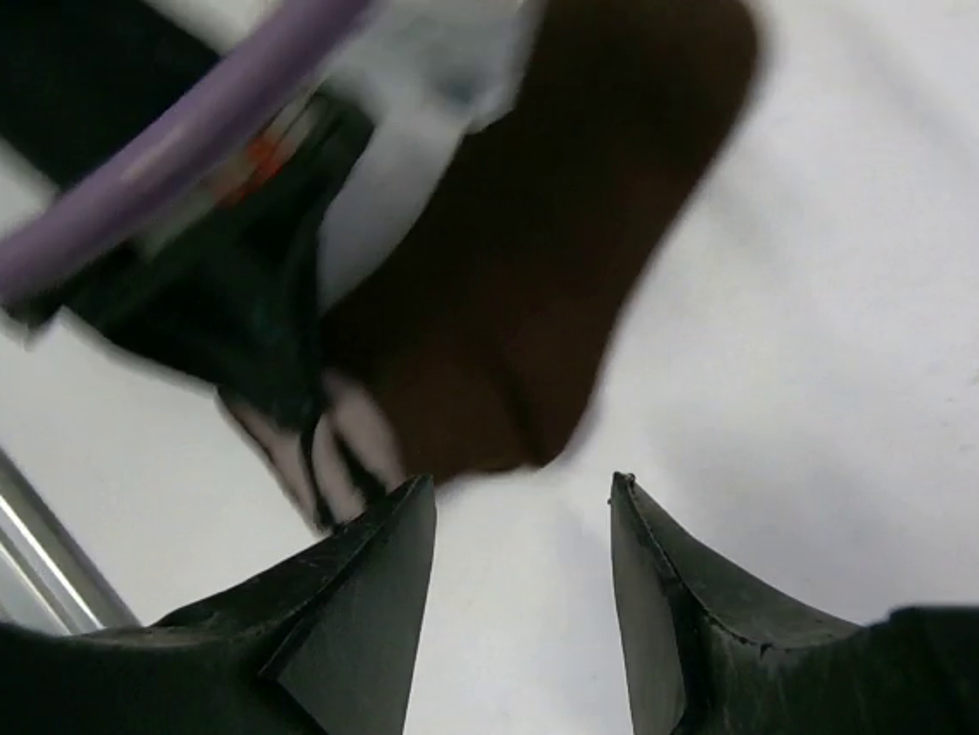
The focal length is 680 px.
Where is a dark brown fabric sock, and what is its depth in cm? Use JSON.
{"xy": [474, 336], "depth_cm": 25.7}
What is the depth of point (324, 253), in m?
0.267
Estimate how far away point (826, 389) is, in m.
0.230
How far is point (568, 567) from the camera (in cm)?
26.1
